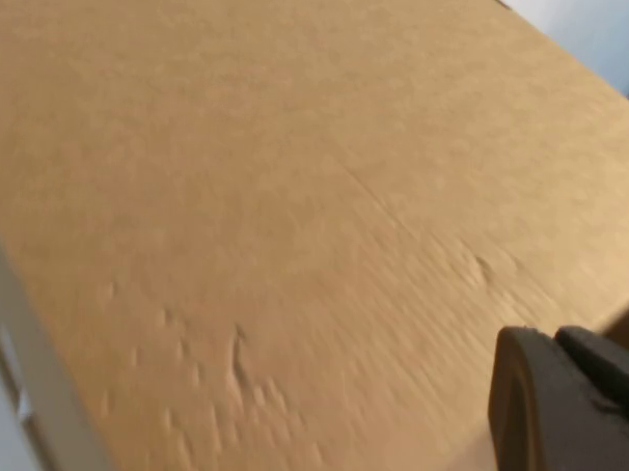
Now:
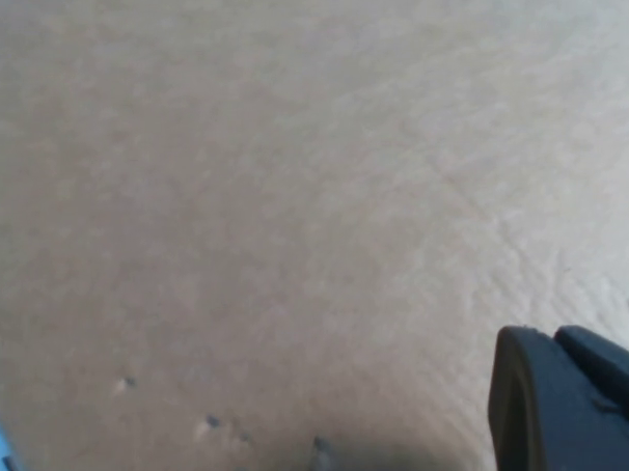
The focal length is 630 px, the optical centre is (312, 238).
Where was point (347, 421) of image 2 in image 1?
[259, 317]
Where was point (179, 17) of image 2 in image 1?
[165, 63]
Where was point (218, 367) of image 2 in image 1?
[175, 281]
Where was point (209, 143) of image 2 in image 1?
[180, 146]
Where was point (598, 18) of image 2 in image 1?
[487, 64]
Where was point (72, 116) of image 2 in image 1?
[87, 127]
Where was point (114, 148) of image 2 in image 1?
[114, 148]
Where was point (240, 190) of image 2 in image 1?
[199, 176]
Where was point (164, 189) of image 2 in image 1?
[147, 174]
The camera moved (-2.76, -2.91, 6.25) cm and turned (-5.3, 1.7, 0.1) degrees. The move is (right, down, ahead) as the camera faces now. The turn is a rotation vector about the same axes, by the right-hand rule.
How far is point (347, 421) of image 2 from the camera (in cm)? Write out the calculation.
Match in image 1: (259, 317)
Lens distortion: small
Corrected for the turn = (259, 317) rotated by (5.3, -1.7, -0.1) degrees = (241, 259)
Disparity in y = 259 - 421 = -162 px
Pixels from centre = 259 - 238 = 21 px
Depth = (focal length * move down - pixels from centre * move ahead) / disparity = (630 * (-2.91) - 21 * 6.25) / (-162) = (-1833.3 - 131.25) / (-162) = -1964.55 / (-162) = 12.1 cm
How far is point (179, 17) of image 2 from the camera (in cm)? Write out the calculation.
Match in image 1: (165, 63)
Lens distortion: small
Corrected for the turn = (165, 63) rotated by (5.3, -1.7, -0.1) degrees = (140, -3)
Disparity in x = 140 - 179 = -39 px
Pixels from centre = 140 - 312 = -172 px
Depth = (focal length * move right - pixels from centre * move ahead) / disparity = (630 * (-2.76) - (-172) * 6.25) / (-39) = (-1738.8 - (-1075)) / (-39) = -663.8 / (-39) = 17.0 cm
